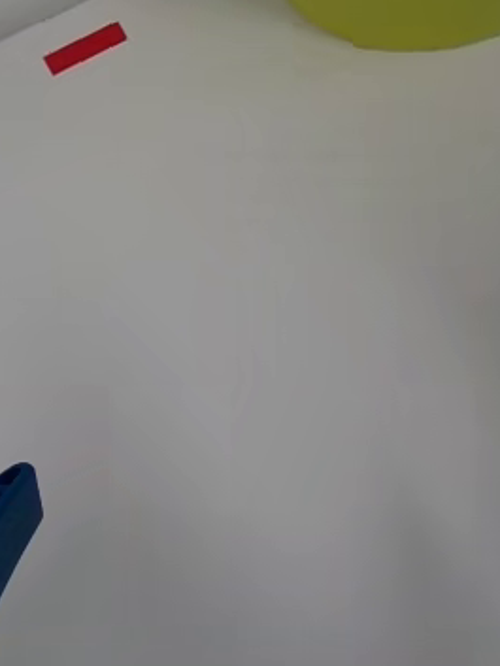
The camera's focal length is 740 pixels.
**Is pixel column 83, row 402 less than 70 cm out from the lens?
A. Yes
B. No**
A

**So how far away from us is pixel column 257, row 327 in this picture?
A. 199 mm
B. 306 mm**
B

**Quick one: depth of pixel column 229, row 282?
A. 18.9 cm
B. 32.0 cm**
B

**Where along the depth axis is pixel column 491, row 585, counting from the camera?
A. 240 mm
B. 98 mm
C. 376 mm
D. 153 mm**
A

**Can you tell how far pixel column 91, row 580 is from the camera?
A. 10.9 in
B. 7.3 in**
A

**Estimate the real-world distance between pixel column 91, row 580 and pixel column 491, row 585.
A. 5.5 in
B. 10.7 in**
A

